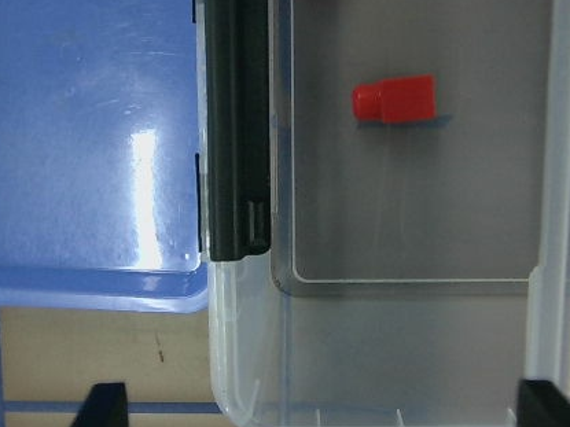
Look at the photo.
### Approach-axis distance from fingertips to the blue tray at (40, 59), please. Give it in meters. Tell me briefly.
0.343 m in the pointing direction.

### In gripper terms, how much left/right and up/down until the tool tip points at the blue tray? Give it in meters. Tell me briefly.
Roughly 0.195 m left and 0.099 m up.

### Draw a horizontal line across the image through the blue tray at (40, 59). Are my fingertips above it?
No.

